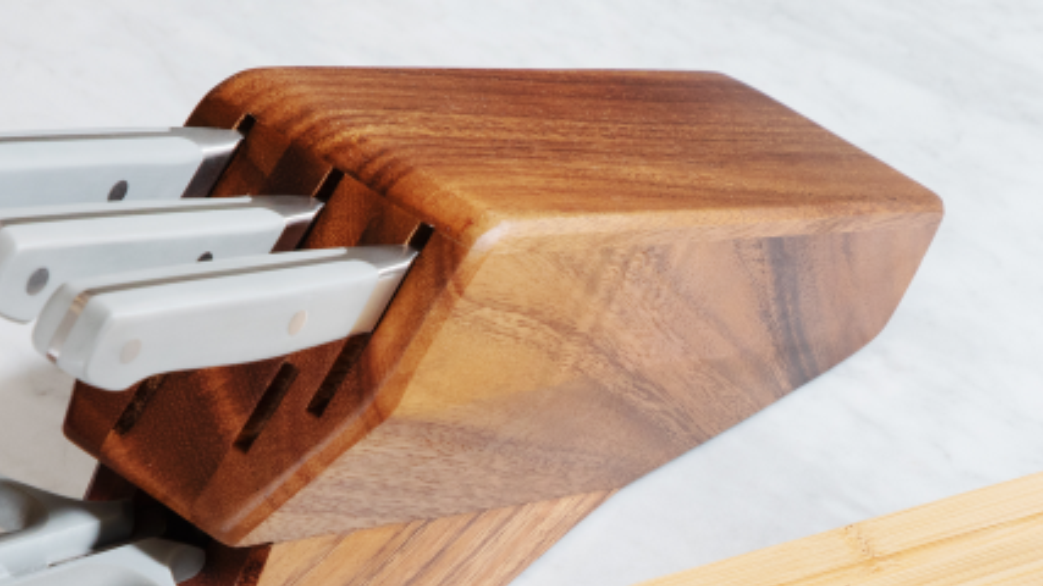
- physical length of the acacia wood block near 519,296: 28.4 centimeters.
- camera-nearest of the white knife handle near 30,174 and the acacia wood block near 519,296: The white knife handle.
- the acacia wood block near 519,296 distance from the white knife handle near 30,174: 15.1 centimeters.
